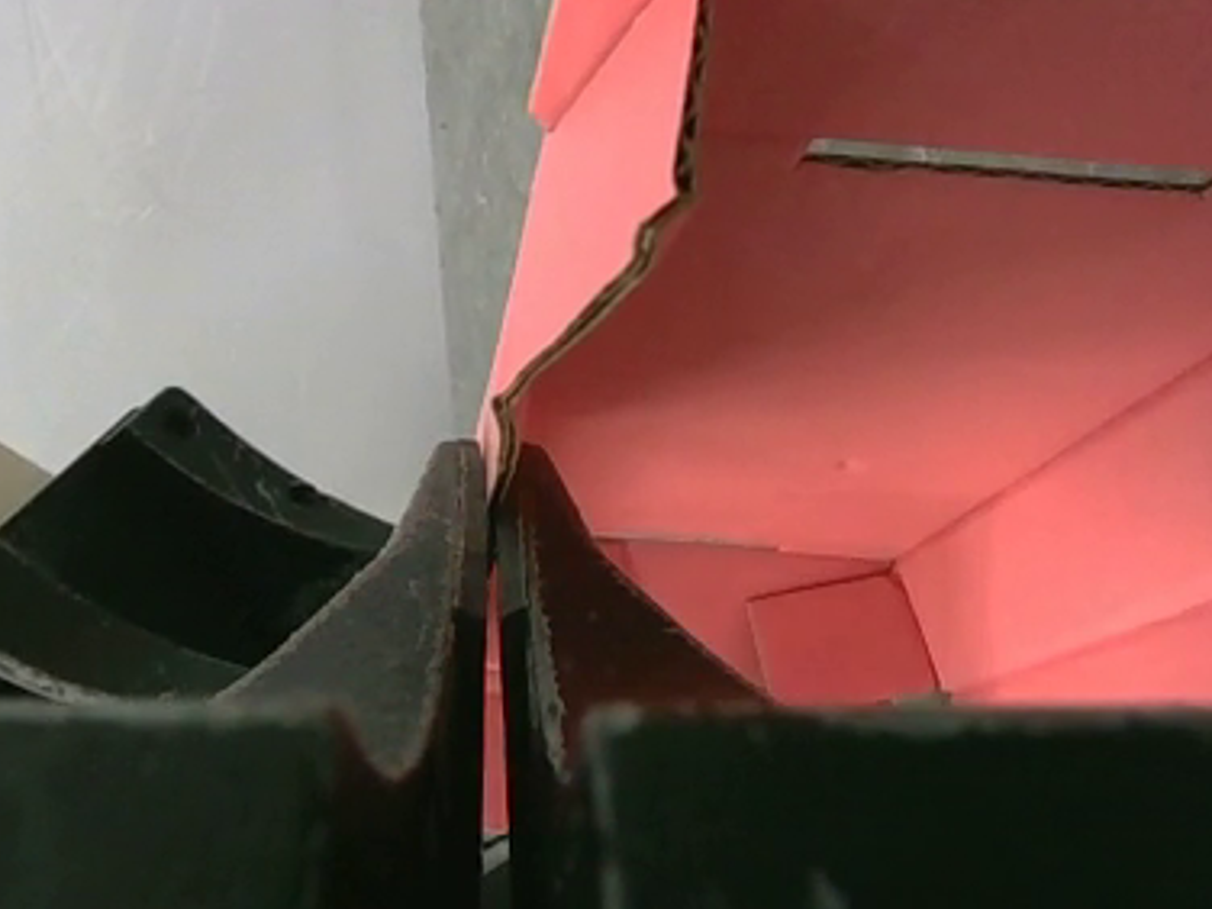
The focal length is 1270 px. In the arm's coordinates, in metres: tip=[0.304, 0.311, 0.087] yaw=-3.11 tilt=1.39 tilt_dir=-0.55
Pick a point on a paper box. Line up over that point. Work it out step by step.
Paper box: pixel (1026, 304)
Spot straight below the gripper: (972, 424)
Error right in the image ≈ 0.016 m
Error up in the image ≈ 0.022 m
Image right, in the arm's axes = (cos(yaw), sin(yaw)) = (cos(-3.11), sin(-3.11)) = (-1.000, -0.032)
Image up, in the arm's axes = (-sin(yaw), cos(yaw)) = (0.032, -1.000)
Move = error right × image right + error up × image up = 0.016 × (-1.000, -0.032) + 0.022 × (0.032, -1.000) = (-0.015, -0.023) m
Target = tip + move = (0.304, 0.311) + (-0.015, -0.023) = (0.289, 0.288) m
Length of the move = √((-0.015)² + (-0.023)²) = 0.027 m
Already lined up (within 0.02 m)? 0.027 ≥ 0.02, so no
